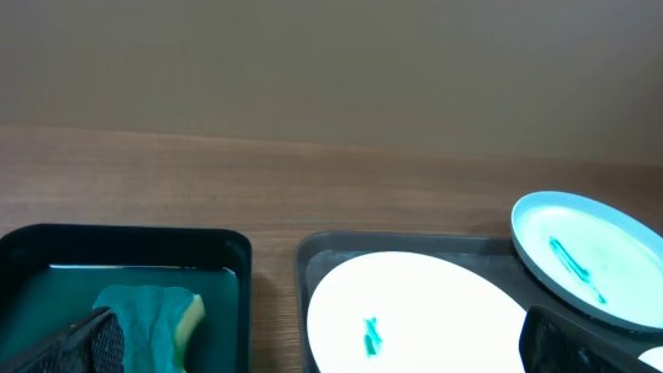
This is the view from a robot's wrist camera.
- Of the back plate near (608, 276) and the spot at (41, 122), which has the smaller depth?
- The back plate near (608, 276).
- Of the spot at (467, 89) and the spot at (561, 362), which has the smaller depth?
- The spot at (561, 362).
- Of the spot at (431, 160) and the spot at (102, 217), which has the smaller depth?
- The spot at (102, 217).
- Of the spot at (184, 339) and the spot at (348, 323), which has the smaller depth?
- The spot at (184, 339).
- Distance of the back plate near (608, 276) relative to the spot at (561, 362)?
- ~410 mm.
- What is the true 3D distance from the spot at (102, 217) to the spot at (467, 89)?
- ~524 mm.
